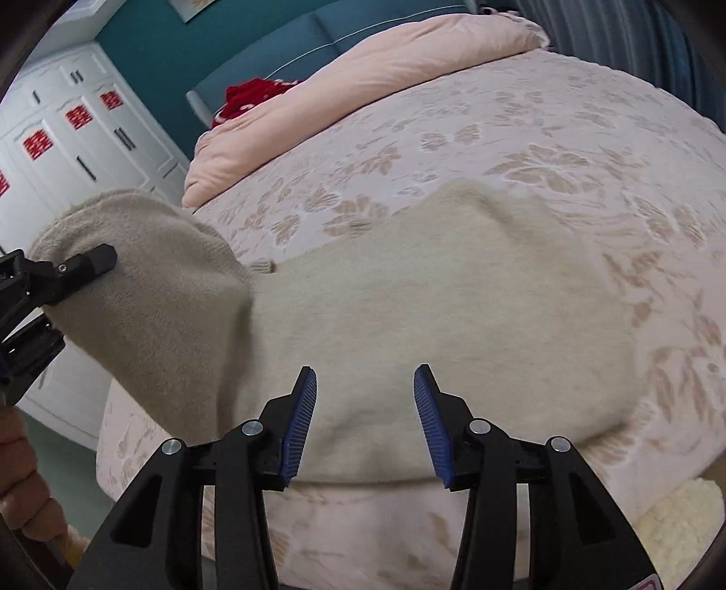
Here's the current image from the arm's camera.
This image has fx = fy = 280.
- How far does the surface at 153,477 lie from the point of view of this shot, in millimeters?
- 49 millimeters
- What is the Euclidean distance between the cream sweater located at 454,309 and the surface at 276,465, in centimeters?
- 17.1 centimeters
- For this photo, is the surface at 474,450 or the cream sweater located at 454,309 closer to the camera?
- the surface at 474,450
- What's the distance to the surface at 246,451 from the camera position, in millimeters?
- 65 millimeters
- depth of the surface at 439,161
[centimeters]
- 37.3 centimeters
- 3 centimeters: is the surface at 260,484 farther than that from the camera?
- yes
